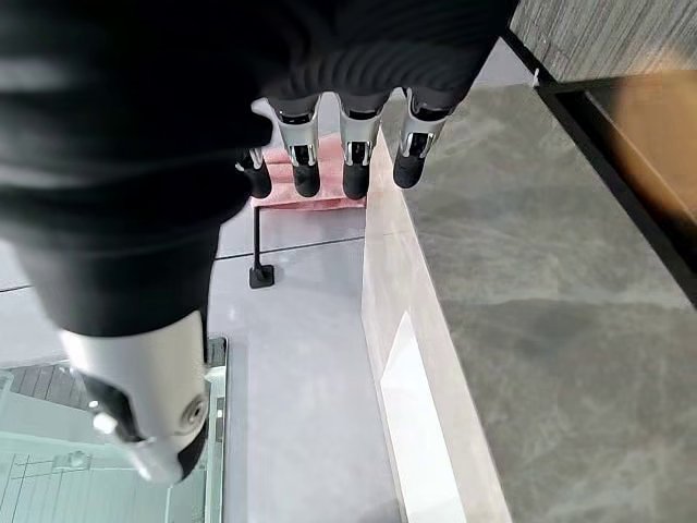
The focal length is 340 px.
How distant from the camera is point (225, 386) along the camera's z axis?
670mm

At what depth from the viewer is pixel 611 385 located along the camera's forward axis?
0.633ft

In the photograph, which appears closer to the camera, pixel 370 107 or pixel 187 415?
pixel 187 415

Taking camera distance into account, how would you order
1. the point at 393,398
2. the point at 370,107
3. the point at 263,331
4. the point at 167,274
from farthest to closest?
the point at 263,331
the point at 393,398
the point at 370,107
the point at 167,274

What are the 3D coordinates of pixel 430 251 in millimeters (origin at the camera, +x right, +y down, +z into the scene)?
(70, -20, 238)

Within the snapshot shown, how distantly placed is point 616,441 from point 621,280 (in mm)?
102

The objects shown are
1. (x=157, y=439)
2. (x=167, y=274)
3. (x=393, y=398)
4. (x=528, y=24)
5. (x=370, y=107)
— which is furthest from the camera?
(x=528, y=24)

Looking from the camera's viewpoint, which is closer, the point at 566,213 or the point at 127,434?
the point at 127,434

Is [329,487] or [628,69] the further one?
[628,69]

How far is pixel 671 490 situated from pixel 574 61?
1170mm

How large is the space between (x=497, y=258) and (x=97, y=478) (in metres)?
0.718

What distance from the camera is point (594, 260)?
231 mm

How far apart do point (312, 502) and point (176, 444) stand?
571 millimetres

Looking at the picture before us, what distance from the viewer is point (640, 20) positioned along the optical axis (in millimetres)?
737

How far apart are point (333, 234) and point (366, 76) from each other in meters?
0.734

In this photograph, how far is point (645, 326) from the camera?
0.684 ft

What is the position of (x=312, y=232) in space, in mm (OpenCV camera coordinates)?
(-42, -113, 822)

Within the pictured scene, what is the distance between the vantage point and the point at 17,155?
47 mm

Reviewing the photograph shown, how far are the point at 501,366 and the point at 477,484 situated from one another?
0.213 ft

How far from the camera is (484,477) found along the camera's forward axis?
18.6cm

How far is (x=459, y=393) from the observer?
7.97 inches

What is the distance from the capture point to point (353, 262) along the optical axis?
772 mm

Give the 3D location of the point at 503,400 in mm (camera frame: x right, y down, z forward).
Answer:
(95, 66, 189)
